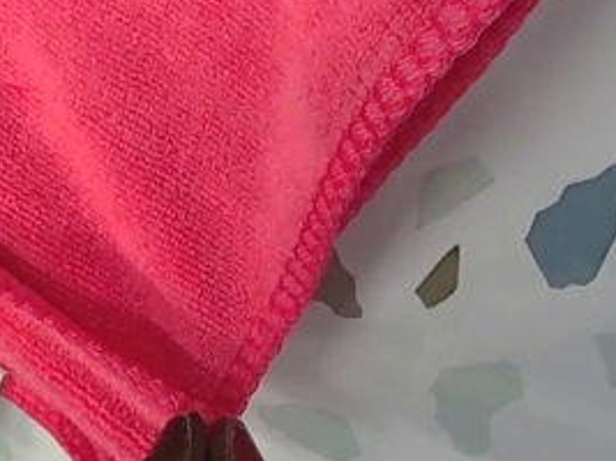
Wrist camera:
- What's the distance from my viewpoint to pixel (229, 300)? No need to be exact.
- About 16 cm from the camera.
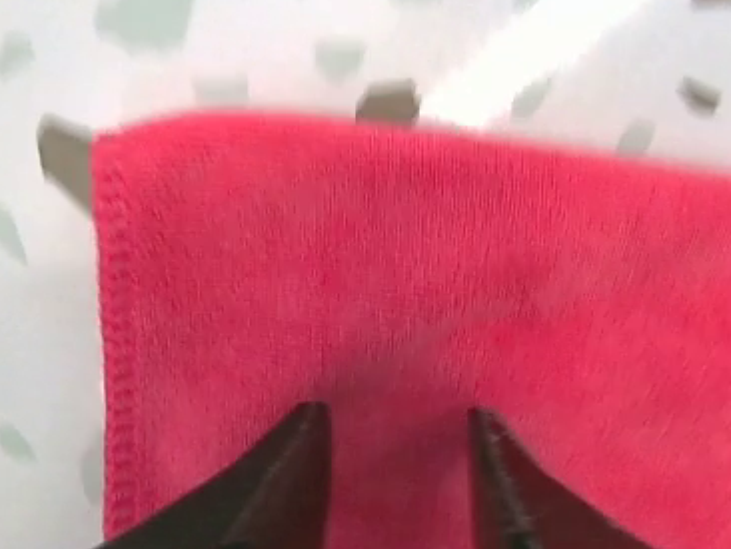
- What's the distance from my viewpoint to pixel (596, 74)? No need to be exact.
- About 15 cm from the camera.
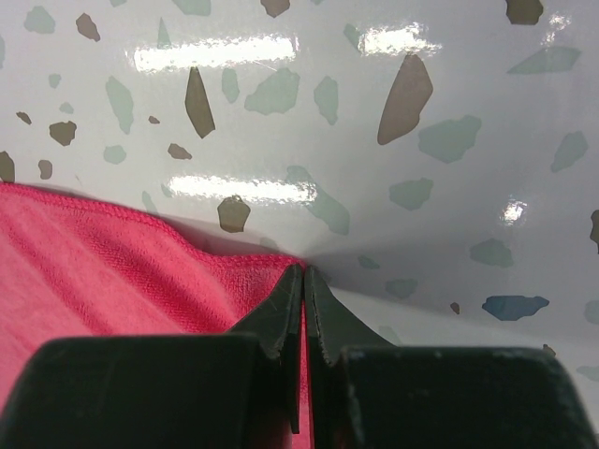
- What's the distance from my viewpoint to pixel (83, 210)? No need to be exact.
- About 18 cm from the camera.
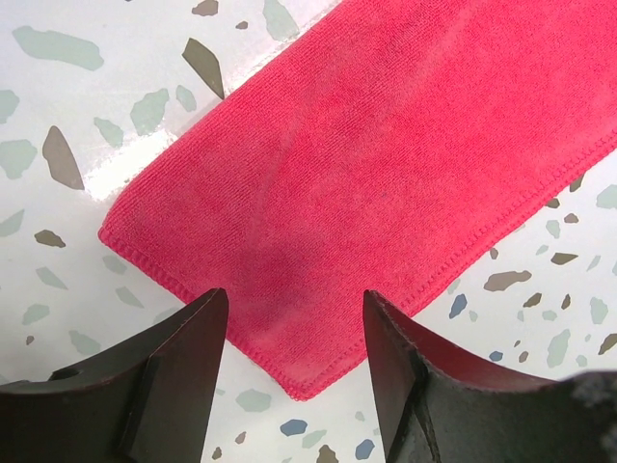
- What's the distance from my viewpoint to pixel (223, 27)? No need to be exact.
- About 16 cm from the camera.
